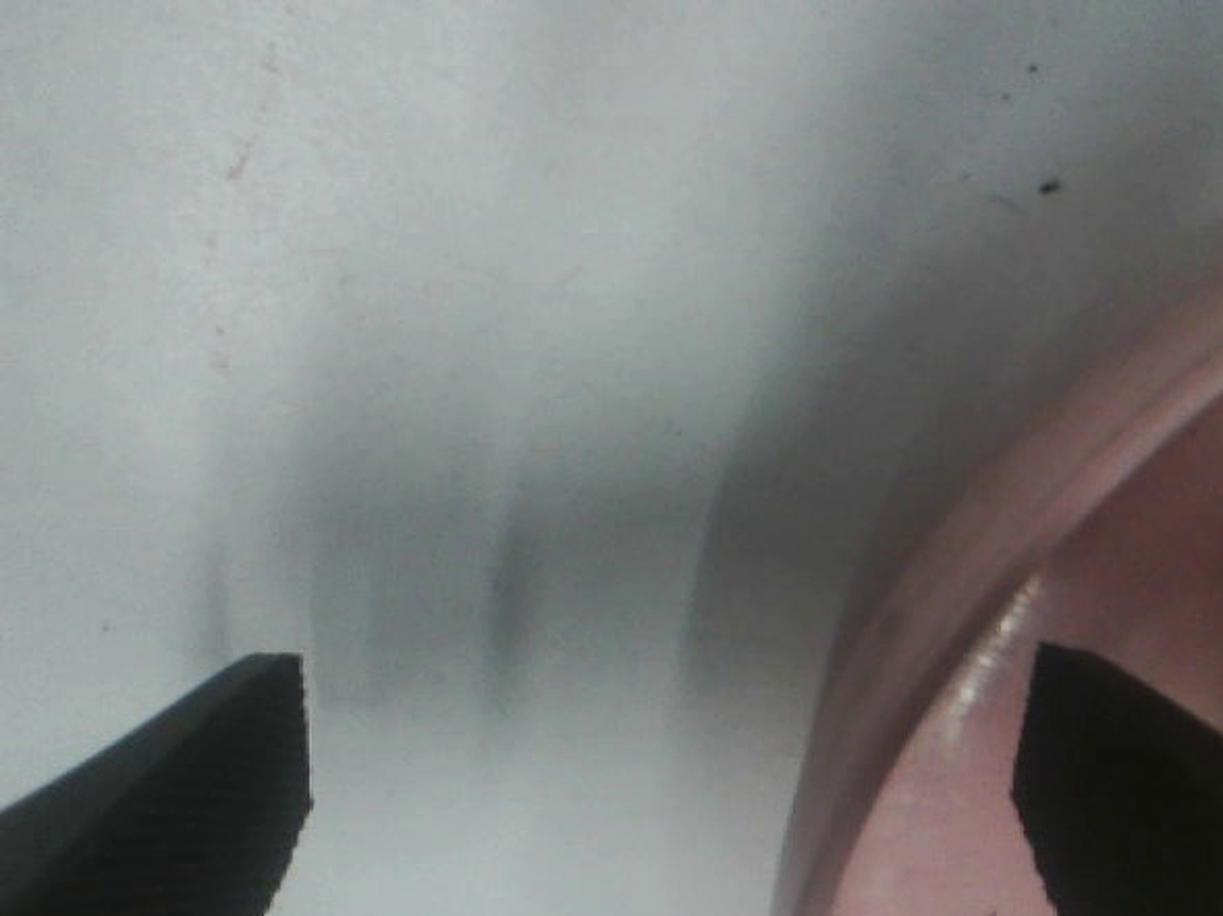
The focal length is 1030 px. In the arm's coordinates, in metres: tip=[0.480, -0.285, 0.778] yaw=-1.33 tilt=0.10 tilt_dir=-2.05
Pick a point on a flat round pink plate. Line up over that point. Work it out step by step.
Flat round pink plate: pixel (945, 626)
Where the gripper would land: (653, 632)
Error right in the picture ~ 0.038 m
Error up in the picture ~ 0.002 m
Picture right, in the arm's axes = (cos(yaw), sin(yaw)) = (cos(-1.33), sin(-1.33)) = (0.238, -0.971)
Picture up, in the arm's axes = (-sin(yaw), cos(yaw)) = (0.971, 0.238)
Move = error right * picture right + error up * picture up = 0.038 * (0.238, -0.971) + 0.002 * (0.971, 0.238) = (0.011, -0.036) m
Target = tip + move = (0.480, -0.285) + (0.011, -0.036) = (0.491, -0.321) m
Distance to move = sqrt(0.011**2 + (-0.036)**2) = 0.038 m
Lined up before moving (within 0.02 m)? 0.038 >= 0.02, so no
